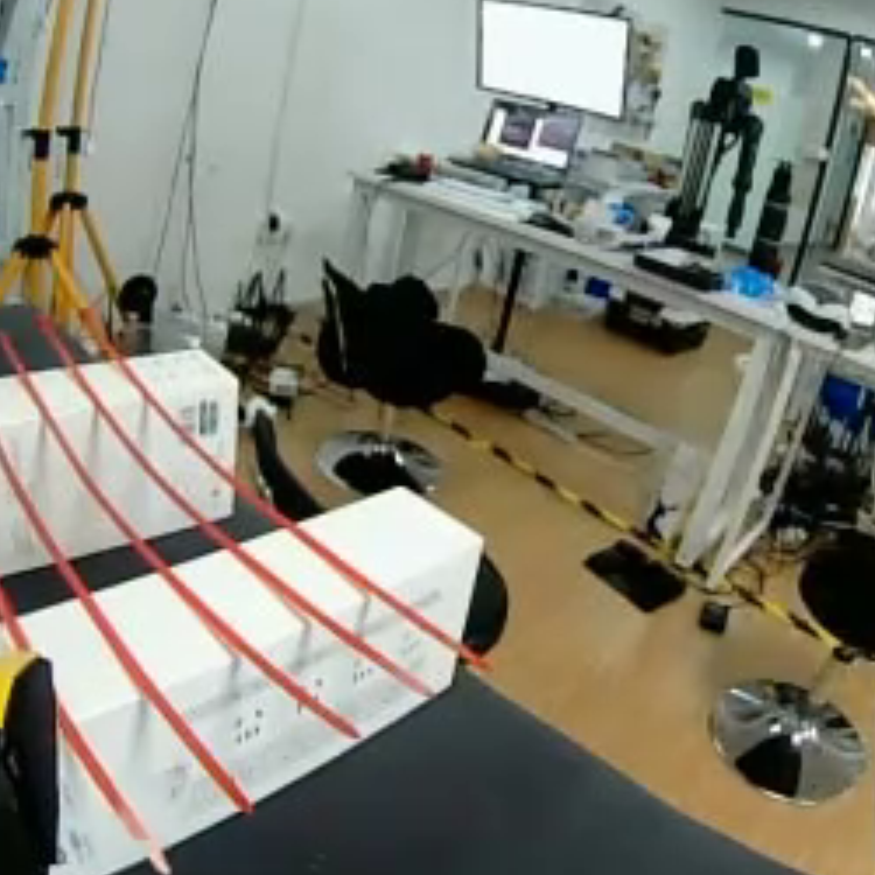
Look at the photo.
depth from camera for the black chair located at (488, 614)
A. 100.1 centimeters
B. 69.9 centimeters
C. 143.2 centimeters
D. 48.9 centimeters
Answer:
A.
